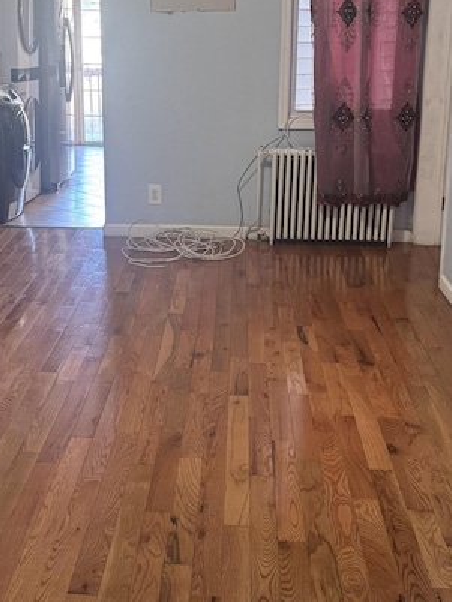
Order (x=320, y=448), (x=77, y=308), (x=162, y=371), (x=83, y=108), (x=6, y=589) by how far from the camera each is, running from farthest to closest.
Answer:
(x=83, y=108) > (x=77, y=308) > (x=162, y=371) > (x=320, y=448) > (x=6, y=589)

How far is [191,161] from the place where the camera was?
17.5 feet

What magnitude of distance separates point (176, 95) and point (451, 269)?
2.02 metres

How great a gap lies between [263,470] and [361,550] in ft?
1.59

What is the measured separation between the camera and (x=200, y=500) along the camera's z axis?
2608 mm

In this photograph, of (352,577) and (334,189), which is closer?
(352,577)

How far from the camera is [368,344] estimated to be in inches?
151

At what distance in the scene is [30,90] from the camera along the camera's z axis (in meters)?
6.49

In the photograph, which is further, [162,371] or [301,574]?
[162,371]

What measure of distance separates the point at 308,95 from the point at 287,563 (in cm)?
354

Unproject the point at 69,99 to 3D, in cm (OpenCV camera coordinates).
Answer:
(-158, -204, 836)

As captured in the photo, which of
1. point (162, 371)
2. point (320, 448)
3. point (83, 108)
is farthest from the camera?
point (83, 108)

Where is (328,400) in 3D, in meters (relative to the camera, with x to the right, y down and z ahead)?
(0.39, 0.38, 3.29)

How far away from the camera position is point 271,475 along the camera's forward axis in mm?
2758

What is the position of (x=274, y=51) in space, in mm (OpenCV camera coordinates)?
(295, -1539, 5116)

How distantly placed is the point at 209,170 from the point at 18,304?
1.67m

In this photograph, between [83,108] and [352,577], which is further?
[83,108]

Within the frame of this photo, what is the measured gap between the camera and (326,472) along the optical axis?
2.78m

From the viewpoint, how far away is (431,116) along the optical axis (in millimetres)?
5127

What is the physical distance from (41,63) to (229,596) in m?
5.64

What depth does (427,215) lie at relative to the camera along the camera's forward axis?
17.7 feet

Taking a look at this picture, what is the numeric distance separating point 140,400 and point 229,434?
43 cm

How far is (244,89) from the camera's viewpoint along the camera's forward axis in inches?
204
